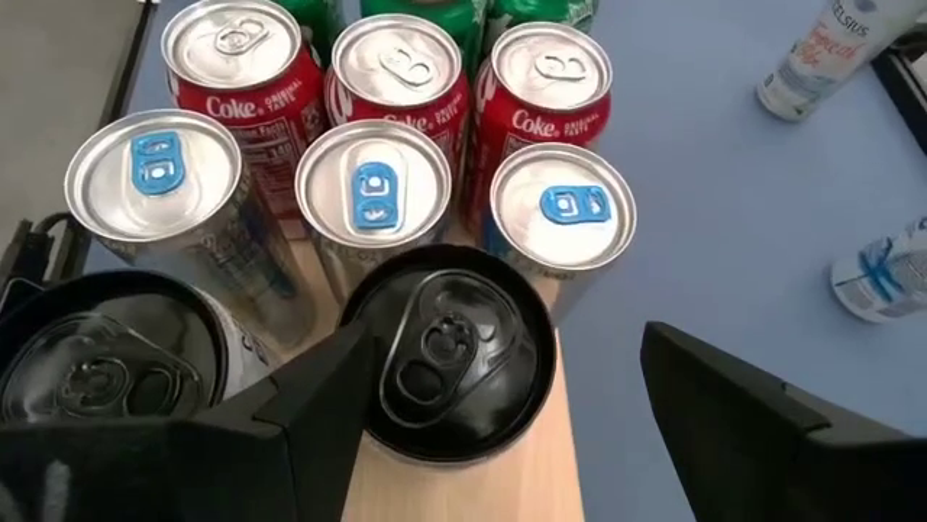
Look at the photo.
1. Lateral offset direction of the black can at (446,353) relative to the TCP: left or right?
left
